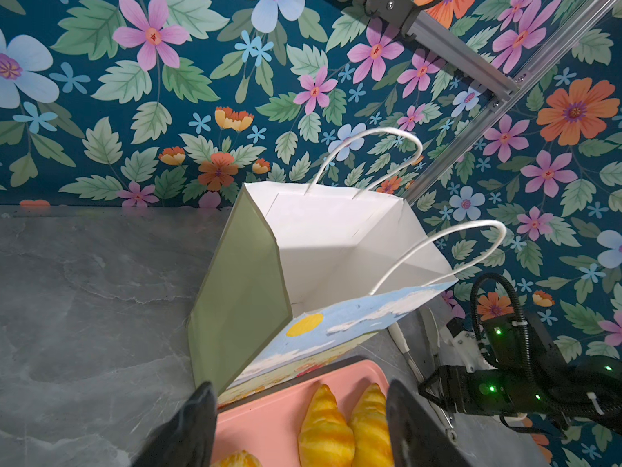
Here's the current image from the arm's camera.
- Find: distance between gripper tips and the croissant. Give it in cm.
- 32.0 cm.
